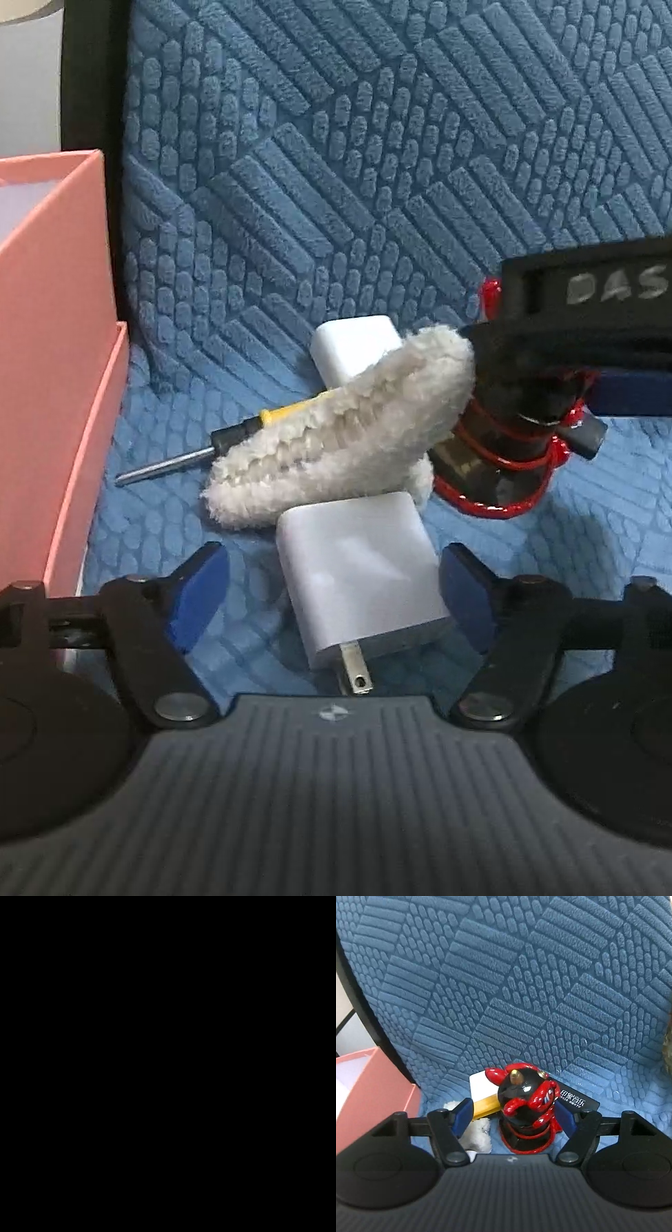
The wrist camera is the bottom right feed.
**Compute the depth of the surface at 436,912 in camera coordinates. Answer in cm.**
12.5

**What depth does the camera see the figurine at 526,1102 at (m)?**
0.147

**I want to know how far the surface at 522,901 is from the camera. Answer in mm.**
114

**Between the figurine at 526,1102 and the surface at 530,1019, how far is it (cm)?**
8.8

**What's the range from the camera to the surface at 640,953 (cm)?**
11.8

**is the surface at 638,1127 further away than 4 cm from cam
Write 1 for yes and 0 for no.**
1

